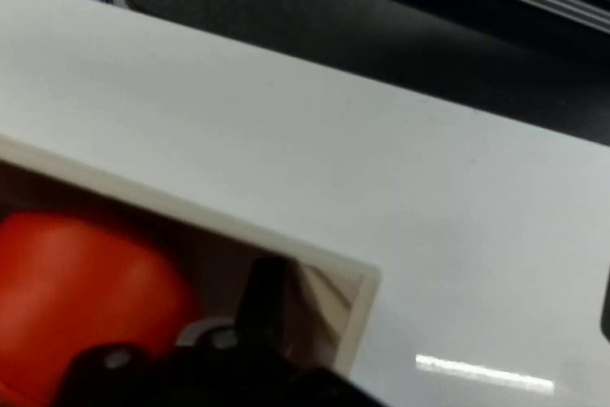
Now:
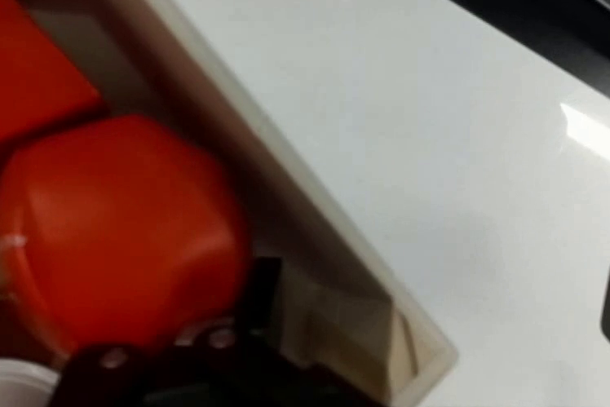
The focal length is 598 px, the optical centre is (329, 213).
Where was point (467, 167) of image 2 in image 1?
out of view
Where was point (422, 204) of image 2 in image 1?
[590, 333]
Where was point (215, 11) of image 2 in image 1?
[387, 217]
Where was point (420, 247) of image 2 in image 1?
[597, 372]
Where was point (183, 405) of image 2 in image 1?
on the gripper
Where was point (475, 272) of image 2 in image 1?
out of view
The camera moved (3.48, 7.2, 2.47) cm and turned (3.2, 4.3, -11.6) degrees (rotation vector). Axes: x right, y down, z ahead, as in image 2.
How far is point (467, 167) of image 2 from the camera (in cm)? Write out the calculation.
Match in image 1: out of view, so can't triangulate
Depth ≈ 19.1 cm
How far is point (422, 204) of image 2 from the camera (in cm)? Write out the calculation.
Match in image 1: (590, 333)
Lens distortion: small
Without the rotation = (590, 333) rotated by (-3.2, -4.3, 11.6) degrees = (510, 409)
Parallax in y = 409 - 204 = 205 px
Pixels from centre = 409 - 213 = 196 px
Depth = (focal length · move down - pixels from centre · move ahead) / parallax = (598 · 7.2 - 196 · 2.47) / 205 = (4305.6 - 484.12) / 205 = 3821.48 / 205 = 18.6 cm
